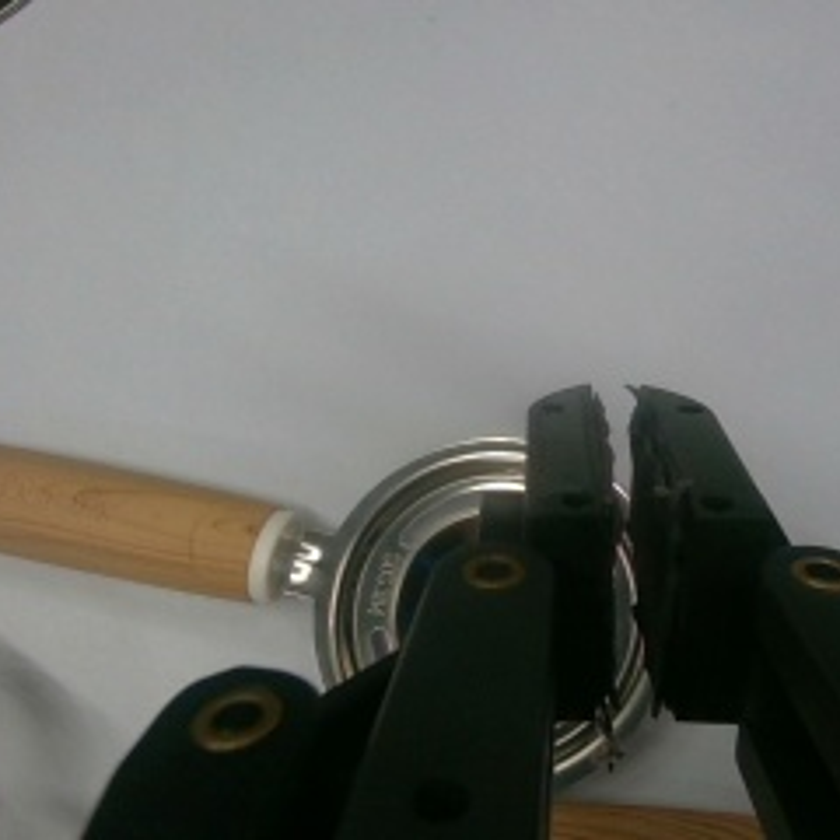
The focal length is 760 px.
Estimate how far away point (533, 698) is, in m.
0.06
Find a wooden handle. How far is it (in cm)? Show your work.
Pixel: (78, 516)
Edge pixels: (21, 554), (41, 458)
Apparent span = √((41 - 21)² + (554 - 458)²) = 98 px
True span ≈ 2.1 cm
Distance from the camera = focal length × true span / apparent span = 760 × 2.1 / 98 = 16.3 cm
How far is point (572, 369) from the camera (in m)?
0.20
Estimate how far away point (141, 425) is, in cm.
18.9
